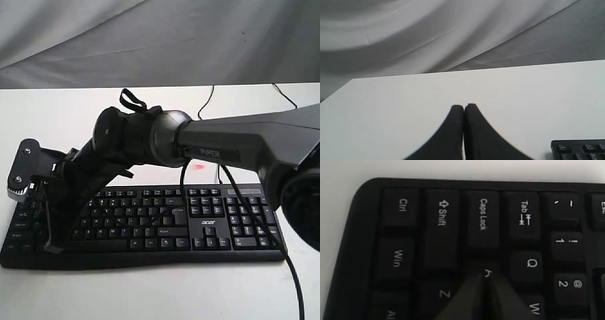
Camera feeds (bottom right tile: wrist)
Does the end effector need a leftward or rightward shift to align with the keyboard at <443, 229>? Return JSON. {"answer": "left"}
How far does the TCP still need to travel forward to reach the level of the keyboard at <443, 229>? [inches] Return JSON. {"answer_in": 1.3}
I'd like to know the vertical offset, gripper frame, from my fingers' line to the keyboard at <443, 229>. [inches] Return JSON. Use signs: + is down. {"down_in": -0.8}
